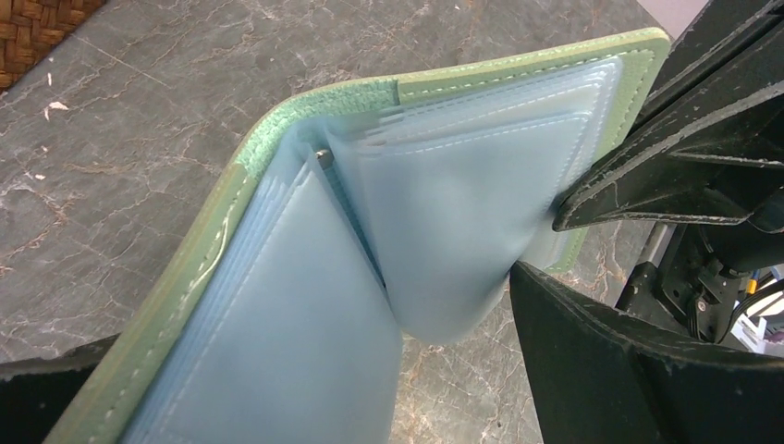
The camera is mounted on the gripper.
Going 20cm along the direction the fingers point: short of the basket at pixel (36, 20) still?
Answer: nope
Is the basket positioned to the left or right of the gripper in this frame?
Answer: left
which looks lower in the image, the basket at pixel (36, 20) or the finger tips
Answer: the finger tips
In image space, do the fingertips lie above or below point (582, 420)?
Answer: above
